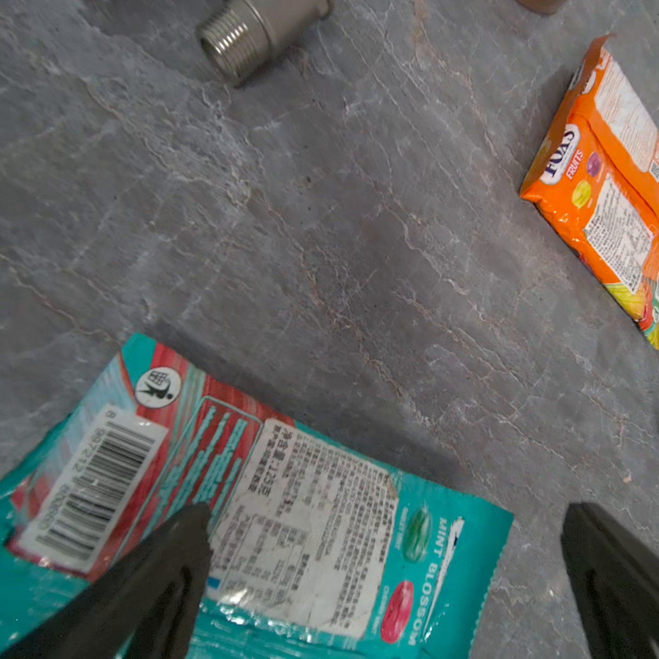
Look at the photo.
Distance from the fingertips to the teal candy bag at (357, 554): 42 mm.
